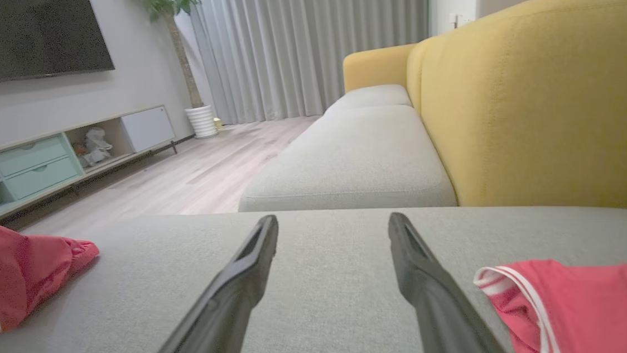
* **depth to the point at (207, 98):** 4.11 m
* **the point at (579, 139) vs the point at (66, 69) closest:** The point at (579, 139)
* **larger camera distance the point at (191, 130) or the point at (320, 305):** The point at (191, 130)
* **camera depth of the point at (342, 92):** 3.78 m
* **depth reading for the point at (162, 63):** 3.34 m
